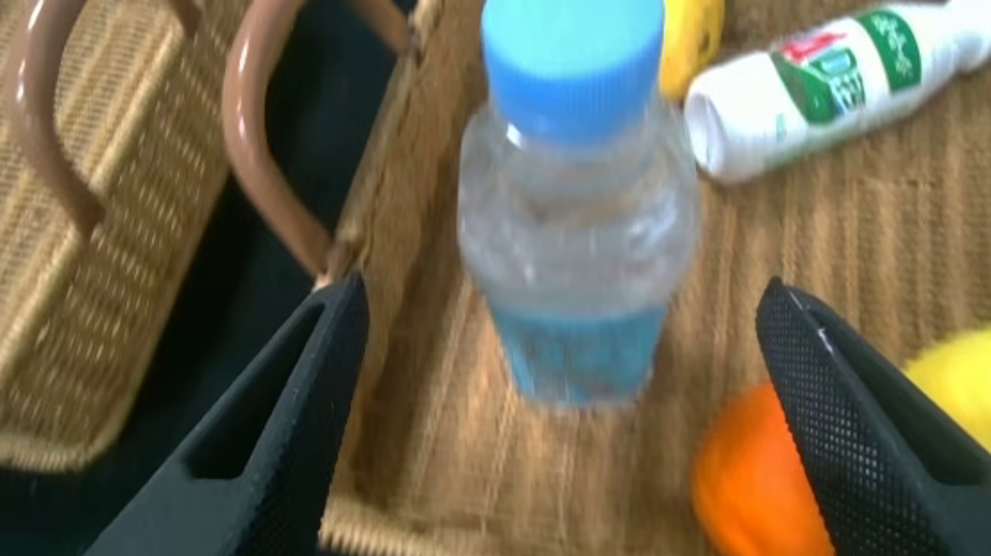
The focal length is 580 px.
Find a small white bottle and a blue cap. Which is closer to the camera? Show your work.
Small white bottle: pixel (791, 99), depth ≈ 24.0 cm
Blue cap: pixel (571, 50), depth ≈ 9.4 cm
Comparison: 9.4 < 24.0
Answer: blue cap
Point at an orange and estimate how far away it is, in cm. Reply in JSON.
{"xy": [755, 503], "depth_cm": 16.9}
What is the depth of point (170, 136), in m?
0.269
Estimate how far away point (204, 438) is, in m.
0.086
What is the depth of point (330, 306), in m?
0.112
